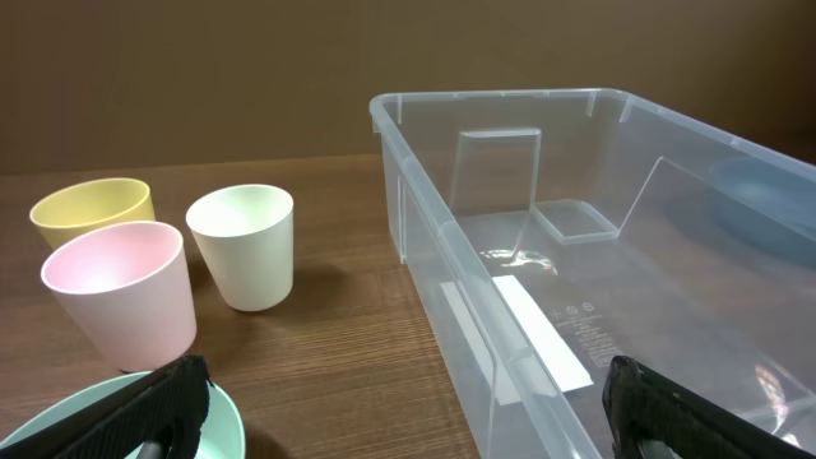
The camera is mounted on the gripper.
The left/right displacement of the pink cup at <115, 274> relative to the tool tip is 8.0 in to the left.
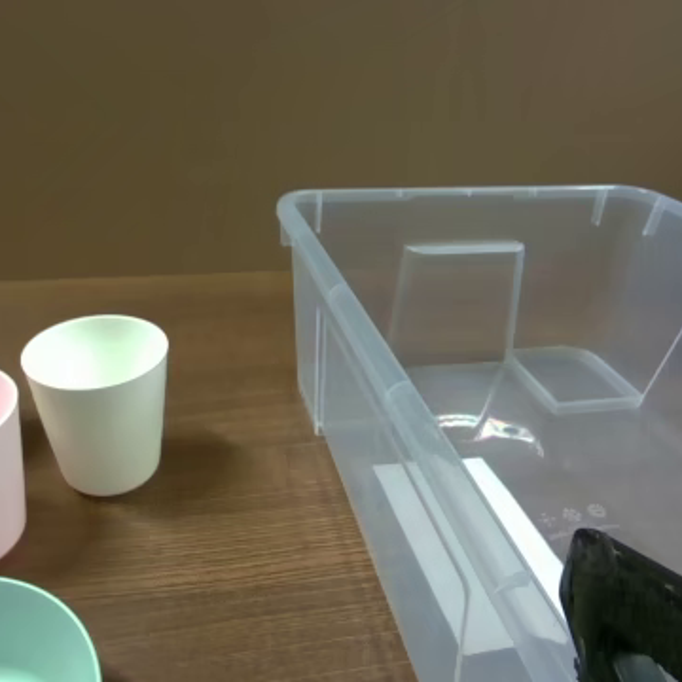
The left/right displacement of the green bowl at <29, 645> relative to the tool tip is 3.8 in to the left.
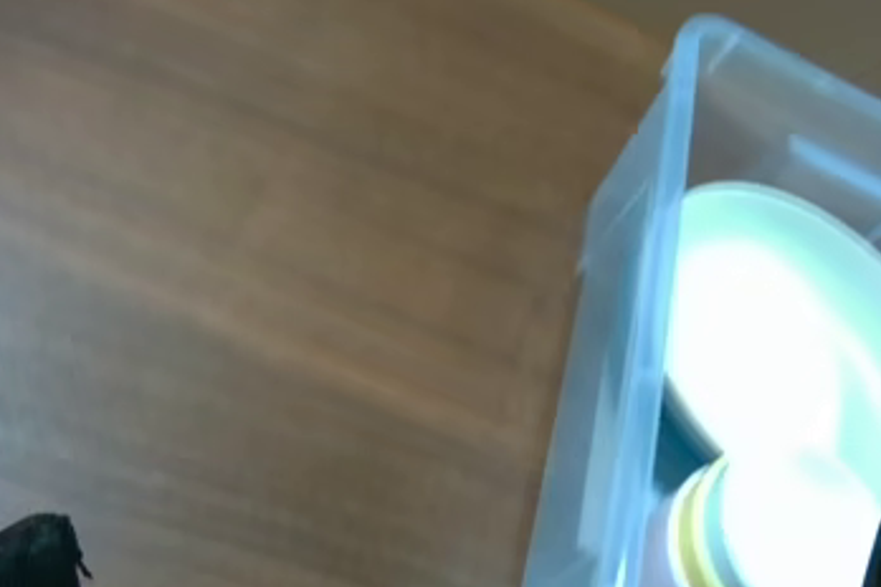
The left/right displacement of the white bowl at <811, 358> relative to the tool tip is 7.6 in to the right.
